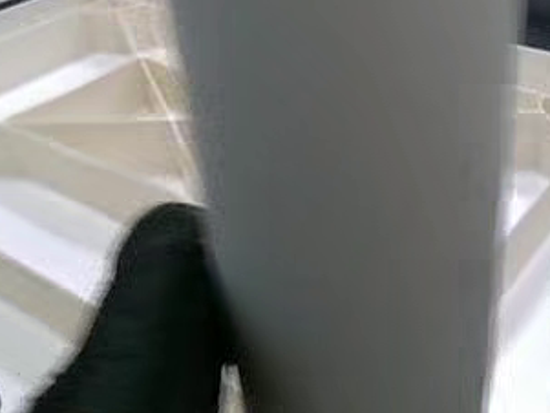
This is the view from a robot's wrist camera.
Relative to the camera, pixel 161,360 sits at a depth of 2.8 inches.
The camera sees pixel 123,83 at a depth of 18.7 inches.
Pixel 391,362 appears at a camera distance of 3.1 inches.
The depth at pixel 444,232 is 2.9 inches.
From the lens, pixel 264,386 is about 3.3 inches away.
